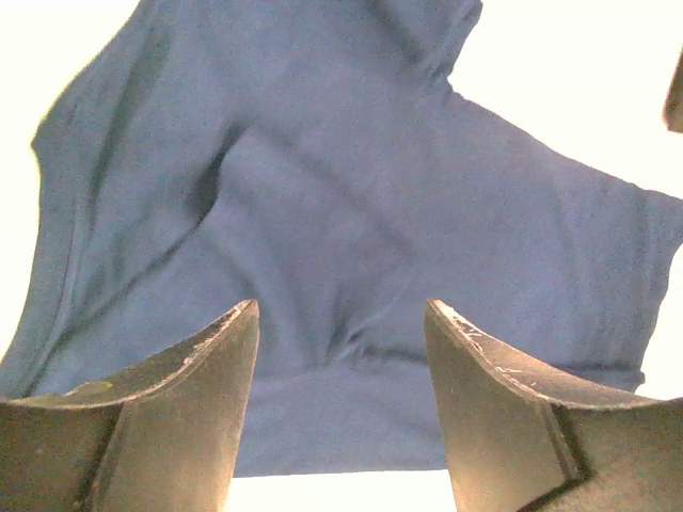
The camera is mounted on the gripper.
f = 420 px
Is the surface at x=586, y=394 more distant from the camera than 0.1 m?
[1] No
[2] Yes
1

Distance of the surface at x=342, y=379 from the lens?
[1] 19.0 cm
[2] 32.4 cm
2

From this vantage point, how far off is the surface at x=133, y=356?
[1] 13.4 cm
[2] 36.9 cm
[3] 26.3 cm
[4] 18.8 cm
3

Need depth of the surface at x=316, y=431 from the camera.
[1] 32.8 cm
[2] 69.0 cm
1

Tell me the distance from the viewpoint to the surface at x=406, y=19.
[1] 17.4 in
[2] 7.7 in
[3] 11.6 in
3

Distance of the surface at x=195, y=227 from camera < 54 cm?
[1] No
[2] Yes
2

